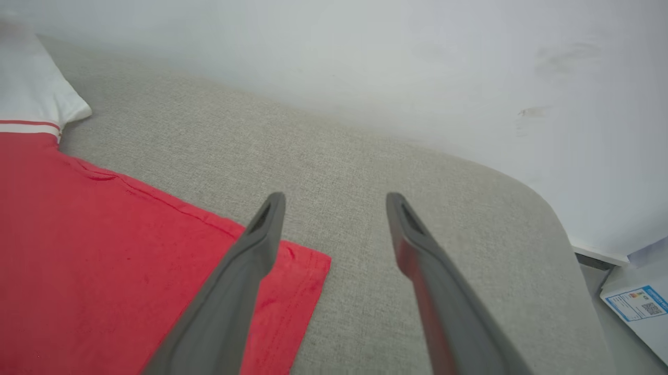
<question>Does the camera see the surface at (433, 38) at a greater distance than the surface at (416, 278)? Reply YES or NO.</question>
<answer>YES</answer>
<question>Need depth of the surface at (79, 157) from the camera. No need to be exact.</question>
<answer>Along the camera's viewing axis, the surface at (79, 157) is 23 centimetres out.</answer>
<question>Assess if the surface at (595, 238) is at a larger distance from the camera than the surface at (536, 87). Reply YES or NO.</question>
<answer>YES</answer>
